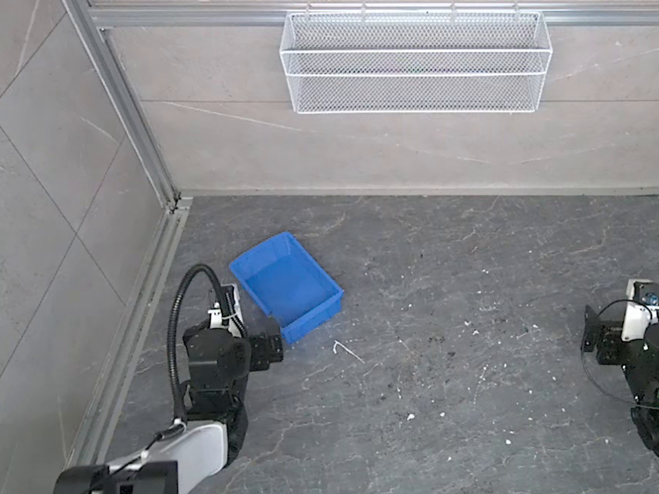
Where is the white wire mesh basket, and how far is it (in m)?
(512, 72), 0.901 m
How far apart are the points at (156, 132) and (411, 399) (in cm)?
75.6
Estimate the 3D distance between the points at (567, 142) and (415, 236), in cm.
38.0
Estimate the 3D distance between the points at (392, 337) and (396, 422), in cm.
15.8
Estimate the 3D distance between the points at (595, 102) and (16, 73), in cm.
98.1
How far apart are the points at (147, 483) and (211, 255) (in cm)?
72.1
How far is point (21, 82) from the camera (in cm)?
79.3
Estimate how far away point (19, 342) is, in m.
0.803
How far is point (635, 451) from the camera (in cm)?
87.5
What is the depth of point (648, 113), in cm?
111.1
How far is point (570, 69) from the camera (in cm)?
103.7
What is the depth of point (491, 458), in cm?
86.5
